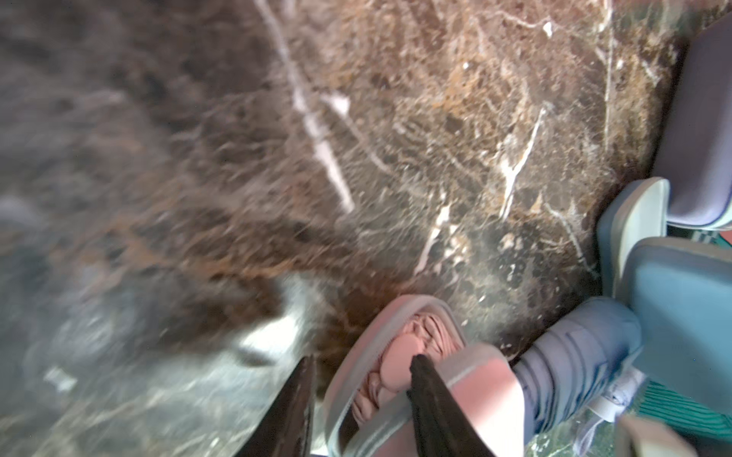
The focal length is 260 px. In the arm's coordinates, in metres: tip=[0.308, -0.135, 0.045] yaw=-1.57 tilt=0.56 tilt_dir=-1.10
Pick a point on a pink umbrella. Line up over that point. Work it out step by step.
Pink umbrella: at (400, 352)
Where the gripper would land: (328, 322)
Offset right in the image ≈ 0.024 m
Offset up in the image ≈ -0.007 m
Image right, in the arm's axes = (cos(yaw), sin(yaw)) = (cos(-1.57), sin(-1.57)) = (0.001, -1.000)
Image up, in the arm's axes = (-sin(yaw), cos(yaw)) = (1.000, 0.001)
Move = offset right × image right + offset up × image up = 0.024 × (0.001, -1.000) + (-0.007) × (1.000, 0.001) = (-0.007, -0.024) m
New position = tip + move = (0.308, -0.135) + (-0.007, -0.024) = (0.301, -0.159) m
Distance to move = √((-0.007)² + (-0.024)²) = 0.025 m
Lined up before moving (within 0.02 m)? 0.025 ≥ 0.02, so no
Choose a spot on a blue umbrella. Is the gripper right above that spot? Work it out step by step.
Blue umbrella: at (574, 356)
Where the gripper would land: (328, 322)
Offset right in the image ≈ 0.192 m
Offset up in the image ≈ -0.071 m
Image right, in the arm's axes = (cos(yaw), sin(yaw)) = (cos(-1.57), sin(-1.57)) = (0.001, -1.000)
Image up, in the arm's axes = (-sin(yaw), cos(yaw)) = (1.000, 0.001)
Move = offset right × image right + offset up × image up = 0.192 × (0.001, -1.000) + (-0.071) × (1.000, 0.001) = (-0.071, -0.192) m
New position = tip + move = (0.308, -0.135) + (-0.071, -0.192) = (0.237, -0.327) m
Distance to move = √((-0.071)² + (-0.192)²) = 0.205 m
Lined up (within 0.02 m)? 0.205 ≥ 0.02, so no
